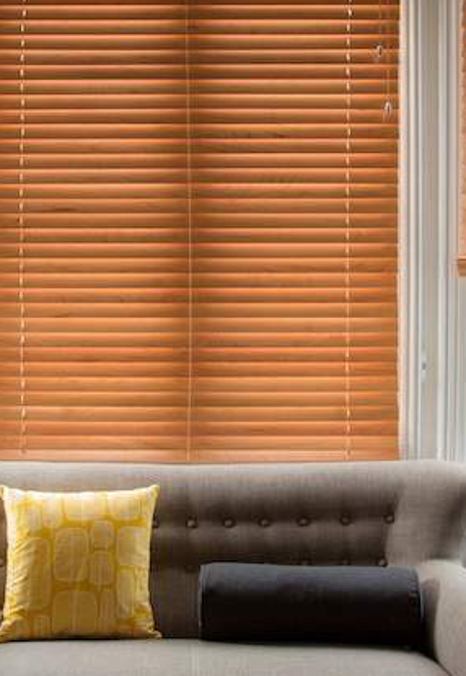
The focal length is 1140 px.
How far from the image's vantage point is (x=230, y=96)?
3432 millimetres

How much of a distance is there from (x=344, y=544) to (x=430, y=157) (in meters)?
1.20

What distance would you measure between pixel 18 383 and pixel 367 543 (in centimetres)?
114

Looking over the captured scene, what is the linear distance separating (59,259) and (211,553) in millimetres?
996

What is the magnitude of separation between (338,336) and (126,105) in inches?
37.4

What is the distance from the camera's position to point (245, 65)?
343 centimetres

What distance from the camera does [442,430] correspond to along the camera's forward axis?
3470mm

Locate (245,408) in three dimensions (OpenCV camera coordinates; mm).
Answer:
(36, 210, 3450)

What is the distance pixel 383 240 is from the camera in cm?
346

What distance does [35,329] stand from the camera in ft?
11.2

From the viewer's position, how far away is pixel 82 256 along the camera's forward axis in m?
3.42

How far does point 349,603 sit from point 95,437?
998mm

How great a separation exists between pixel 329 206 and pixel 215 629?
1.32 metres

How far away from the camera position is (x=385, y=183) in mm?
3458

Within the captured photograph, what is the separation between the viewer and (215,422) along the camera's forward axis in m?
3.44

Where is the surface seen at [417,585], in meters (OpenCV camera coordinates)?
(0.46, 0.61, 2.87)

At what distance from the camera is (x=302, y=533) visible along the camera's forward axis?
312 centimetres

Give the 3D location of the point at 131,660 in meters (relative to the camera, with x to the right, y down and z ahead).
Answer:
(-0.24, 0.75, 2.66)
